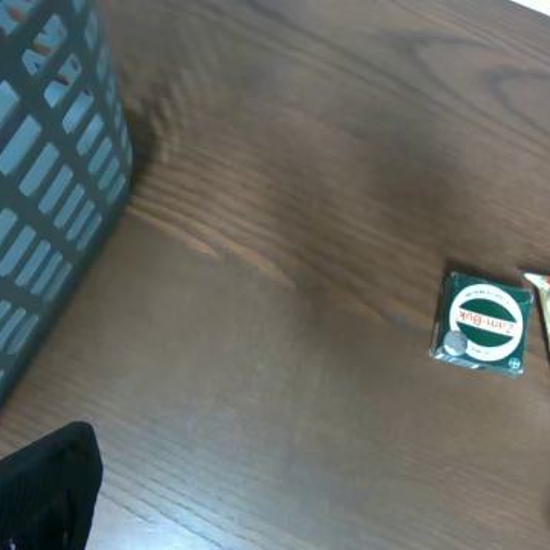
The green packet, relative to the gripper: left side or right side?
right

How far must the end effector move forward until its tips are level with the green packet in cm?
24.1 centimeters

